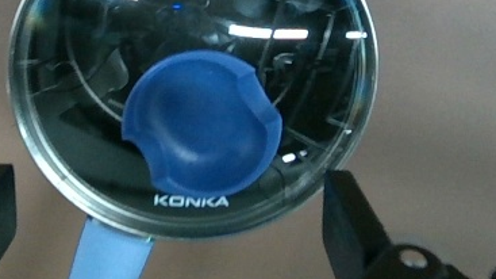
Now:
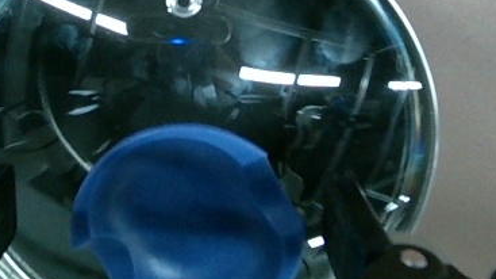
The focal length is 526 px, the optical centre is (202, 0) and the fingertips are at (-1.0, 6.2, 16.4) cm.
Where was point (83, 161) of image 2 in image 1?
[99, 100]
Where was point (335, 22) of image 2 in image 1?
out of view
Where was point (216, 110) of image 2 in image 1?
[218, 46]
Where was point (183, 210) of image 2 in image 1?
[198, 111]
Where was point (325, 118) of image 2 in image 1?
[295, 63]
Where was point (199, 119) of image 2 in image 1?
[207, 48]
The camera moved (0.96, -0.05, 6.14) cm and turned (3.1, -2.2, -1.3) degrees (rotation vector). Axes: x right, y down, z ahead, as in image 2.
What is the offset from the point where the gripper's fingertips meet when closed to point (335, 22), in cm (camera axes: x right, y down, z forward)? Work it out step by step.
Match in image 1: out of view, so can't triangulate
Depth ≈ 19.1 cm
Right of the camera = (x - centre x) × depth / focal length = (335 - 202) × 19.1 / 526 = 4.8 cm
Down from the camera = (y - centre y) × depth / focal length = (22 - 0) × 19.1 / 526 = 0.8 cm
Offset = (right, down, depth) - fingertips = (4.8, 0.8, 19.1) - (-1.0, 6.2, 16.4) = (5.8, -5.4, 2.7) cm
Would the fingertips close on that exact spot? no
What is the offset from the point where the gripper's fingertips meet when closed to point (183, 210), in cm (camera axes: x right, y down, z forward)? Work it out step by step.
Match in image 1: (198, 111)
Lens distortion: small
With the camera's turn undone = (198, 111) rotated by (-3.1, 2.2, 1.3) degrees = (215, 141)
Parallax in y = 141 - 210 = -69 px
Pixels from centre = 141 - 0 = 141 px
Depth = (focal length × move down - pixels from centre × move ahead) / parallax = (526 × (-0.05) - 141 × 6.14) / (-69) = (-26.3 - 865.74) / (-69) = -892.04 / (-69) = 12.9 cm
Right of the camera = (x - centre x) × depth / focal length = (183 - 202) × 12.9 / 526 = -0.5 cm
Down from the camera = (y - centre y) × depth / focal length = (210 - 0) × 12.9 / 526 = 5.2 cm
Offset = (right, down, depth) - fingertips = (-0.5, 5.2, 12.9) - (-1.0, 6.2, 16.4) = (0.5, -1.0, -3.5) cm
Would the fingertips close on that exact spot? maybe
